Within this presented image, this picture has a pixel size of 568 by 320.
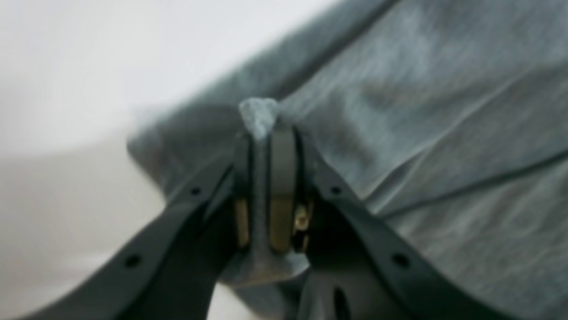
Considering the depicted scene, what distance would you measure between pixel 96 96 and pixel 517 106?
0.199 meters

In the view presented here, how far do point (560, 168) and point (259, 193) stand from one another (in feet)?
0.453

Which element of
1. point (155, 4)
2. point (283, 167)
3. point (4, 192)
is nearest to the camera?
point (283, 167)

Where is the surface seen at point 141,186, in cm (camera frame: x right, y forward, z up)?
(-8.5, 17.4, -1.6)

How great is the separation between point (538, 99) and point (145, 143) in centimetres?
18.6

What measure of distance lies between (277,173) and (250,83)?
65mm

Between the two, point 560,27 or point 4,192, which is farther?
point 4,192

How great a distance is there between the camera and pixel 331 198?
8.2 centimetres

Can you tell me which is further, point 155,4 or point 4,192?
point 4,192

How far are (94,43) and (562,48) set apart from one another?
8.01 inches

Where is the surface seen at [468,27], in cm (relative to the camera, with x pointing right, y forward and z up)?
(7.3, 12.2, 5.3)

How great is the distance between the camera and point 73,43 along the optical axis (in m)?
0.143

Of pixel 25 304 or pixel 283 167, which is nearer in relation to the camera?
pixel 283 167

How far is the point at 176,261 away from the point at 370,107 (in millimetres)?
109

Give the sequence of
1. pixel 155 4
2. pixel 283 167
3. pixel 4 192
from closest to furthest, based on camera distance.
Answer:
pixel 283 167 → pixel 155 4 → pixel 4 192

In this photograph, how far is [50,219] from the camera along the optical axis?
192 millimetres

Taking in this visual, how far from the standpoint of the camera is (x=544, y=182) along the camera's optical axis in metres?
0.142

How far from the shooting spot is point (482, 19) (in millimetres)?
120

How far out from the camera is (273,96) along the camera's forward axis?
141mm

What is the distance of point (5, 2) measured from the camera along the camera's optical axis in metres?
0.138

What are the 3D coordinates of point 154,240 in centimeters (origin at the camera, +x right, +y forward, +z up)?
(-2.9, 6.6, -1.8)

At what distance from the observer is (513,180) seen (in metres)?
0.144

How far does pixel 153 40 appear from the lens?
0.139m
